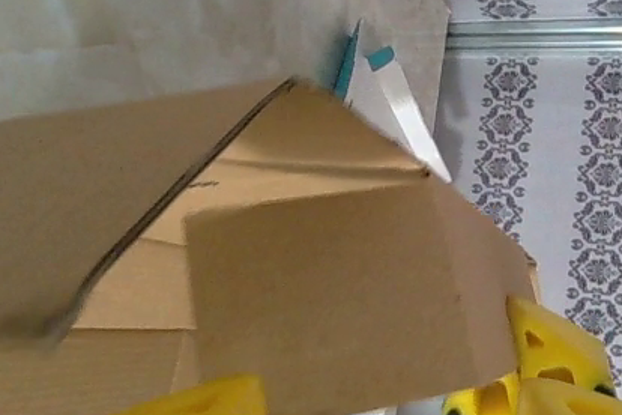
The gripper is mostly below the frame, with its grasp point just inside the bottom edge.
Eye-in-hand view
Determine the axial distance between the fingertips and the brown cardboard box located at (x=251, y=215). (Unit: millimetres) Roughly 33 mm.
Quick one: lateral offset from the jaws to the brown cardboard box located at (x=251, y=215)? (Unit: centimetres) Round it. Left by 3 cm.
